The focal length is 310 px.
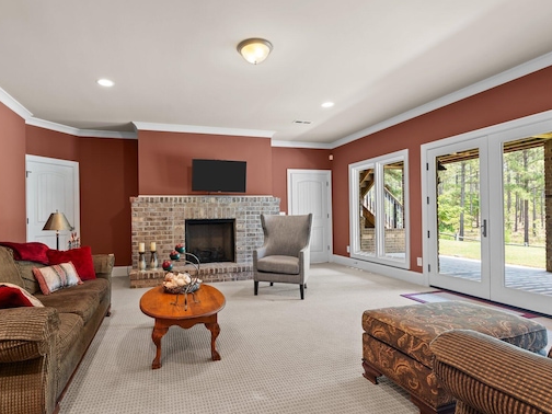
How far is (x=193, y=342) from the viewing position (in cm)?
261

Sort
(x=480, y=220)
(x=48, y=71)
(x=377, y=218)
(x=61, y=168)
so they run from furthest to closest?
(x=377, y=218)
(x=61, y=168)
(x=480, y=220)
(x=48, y=71)

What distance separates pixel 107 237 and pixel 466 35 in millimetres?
5637

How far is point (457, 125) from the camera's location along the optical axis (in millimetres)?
4283

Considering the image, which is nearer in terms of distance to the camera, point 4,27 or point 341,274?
point 4,27

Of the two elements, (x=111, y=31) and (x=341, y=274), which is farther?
(x=341, y=274)

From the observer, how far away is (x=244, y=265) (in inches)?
204

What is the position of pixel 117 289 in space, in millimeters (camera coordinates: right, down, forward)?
(-2345, 1224, 4382)

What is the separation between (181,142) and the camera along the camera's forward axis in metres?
5.28

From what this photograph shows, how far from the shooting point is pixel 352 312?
349 cm

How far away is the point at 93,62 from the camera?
2.95 m

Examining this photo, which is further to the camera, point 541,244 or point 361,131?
point 361,131

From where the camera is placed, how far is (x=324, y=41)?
9.26 ft

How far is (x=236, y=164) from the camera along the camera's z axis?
548 cm

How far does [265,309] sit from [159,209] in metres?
2.60

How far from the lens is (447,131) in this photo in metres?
4.41

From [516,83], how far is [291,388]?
3.87 m

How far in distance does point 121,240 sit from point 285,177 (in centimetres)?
352

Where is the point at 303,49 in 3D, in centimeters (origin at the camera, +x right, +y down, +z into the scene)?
(24, -145, 295)

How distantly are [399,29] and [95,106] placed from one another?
3.77 m

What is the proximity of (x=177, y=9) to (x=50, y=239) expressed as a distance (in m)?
4.33

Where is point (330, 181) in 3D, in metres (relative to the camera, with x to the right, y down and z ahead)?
(1.18, -0.57, 7.14)

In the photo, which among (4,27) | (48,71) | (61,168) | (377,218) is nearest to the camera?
(4,27)
